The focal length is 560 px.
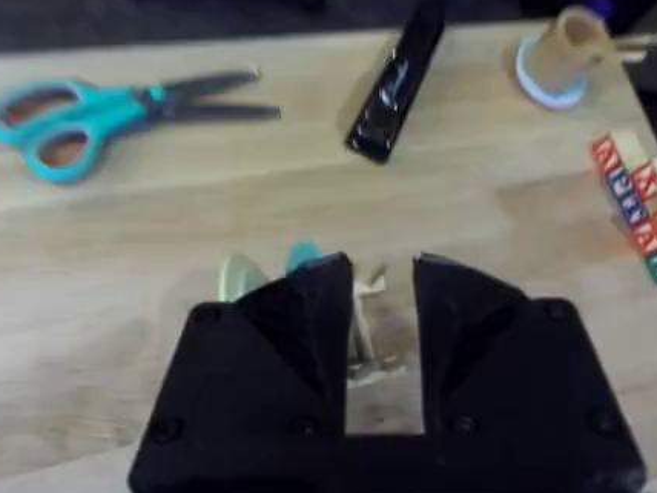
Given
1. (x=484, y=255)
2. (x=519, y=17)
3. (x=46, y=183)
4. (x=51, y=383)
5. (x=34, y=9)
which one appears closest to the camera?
(x=51, y=383)

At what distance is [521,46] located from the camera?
559 millimetres

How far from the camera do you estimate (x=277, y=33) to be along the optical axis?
5.458 ft

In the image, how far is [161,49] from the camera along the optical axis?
0.500m

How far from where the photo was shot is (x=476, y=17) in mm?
1841

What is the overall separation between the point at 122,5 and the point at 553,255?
149.3 centimetres

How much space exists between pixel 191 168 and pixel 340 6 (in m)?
1.462

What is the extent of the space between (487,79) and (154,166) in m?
0.331

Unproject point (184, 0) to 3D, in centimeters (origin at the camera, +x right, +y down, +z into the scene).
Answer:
(-41.1, -70.8, 163.4)

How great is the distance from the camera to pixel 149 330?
42.5cm

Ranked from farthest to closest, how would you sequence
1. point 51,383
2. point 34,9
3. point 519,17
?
point 519,17, point 34,9, point 51,383

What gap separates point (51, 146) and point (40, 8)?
4.397 feet

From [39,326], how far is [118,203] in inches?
4.10

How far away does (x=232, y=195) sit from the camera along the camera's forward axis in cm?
46.8

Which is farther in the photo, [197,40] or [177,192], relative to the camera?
[197,40]

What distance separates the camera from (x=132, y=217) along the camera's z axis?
17.67 inches

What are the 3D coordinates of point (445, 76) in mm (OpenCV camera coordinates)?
(117, -170, 546)

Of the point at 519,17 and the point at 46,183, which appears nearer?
the point at 46,183

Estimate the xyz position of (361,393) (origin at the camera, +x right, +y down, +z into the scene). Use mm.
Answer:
(26, 113, 433)

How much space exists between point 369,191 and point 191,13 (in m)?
1.361

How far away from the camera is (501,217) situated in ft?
1.658

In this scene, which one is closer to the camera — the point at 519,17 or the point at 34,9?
the point at 34,9

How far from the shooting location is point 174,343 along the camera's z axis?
0.425 m
